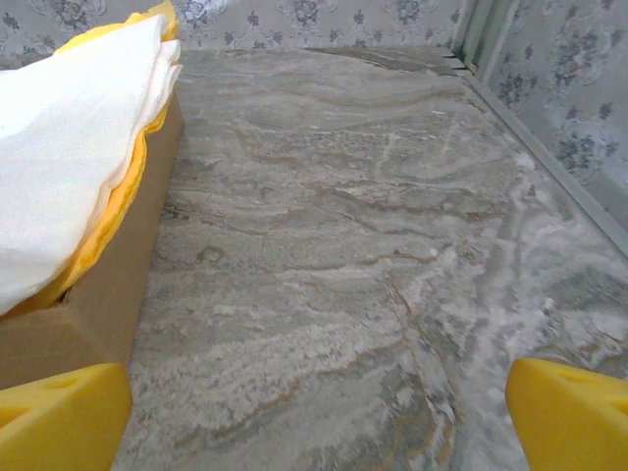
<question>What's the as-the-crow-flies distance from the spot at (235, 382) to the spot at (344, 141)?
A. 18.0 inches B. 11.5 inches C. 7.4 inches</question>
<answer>C</answer>
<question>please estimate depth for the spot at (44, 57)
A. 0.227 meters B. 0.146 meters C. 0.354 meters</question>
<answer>C</answer>
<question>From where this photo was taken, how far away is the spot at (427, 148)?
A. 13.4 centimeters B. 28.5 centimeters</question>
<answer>B</answer>
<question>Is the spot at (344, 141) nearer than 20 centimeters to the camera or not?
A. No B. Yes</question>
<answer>A</answer>
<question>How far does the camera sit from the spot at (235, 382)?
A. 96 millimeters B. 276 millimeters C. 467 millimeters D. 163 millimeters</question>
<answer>D</answer>
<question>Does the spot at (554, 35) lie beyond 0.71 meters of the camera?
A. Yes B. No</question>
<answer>B</answer>
